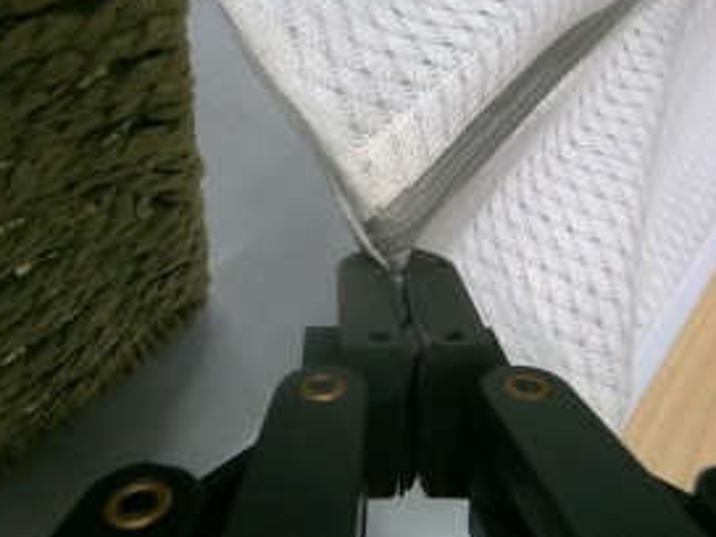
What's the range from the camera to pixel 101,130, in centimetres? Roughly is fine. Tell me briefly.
The distance between the lens and pixel 101,130 is 7 centimetres.
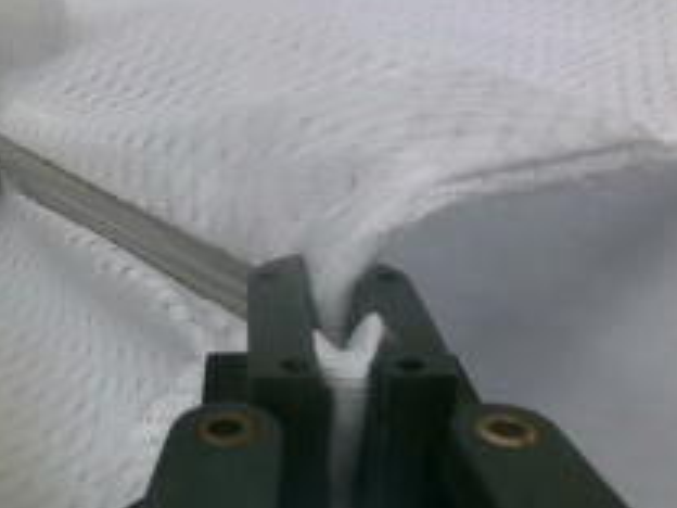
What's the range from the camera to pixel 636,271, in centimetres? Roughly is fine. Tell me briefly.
The distance between the lens and pixel 636,271 is 18 centimetres.
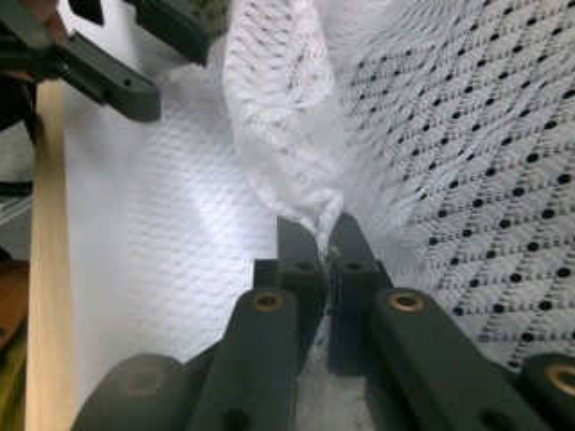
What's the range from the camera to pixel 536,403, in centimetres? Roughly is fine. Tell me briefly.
The distance between the lens and pixel 536,403 is 6 centimetres.
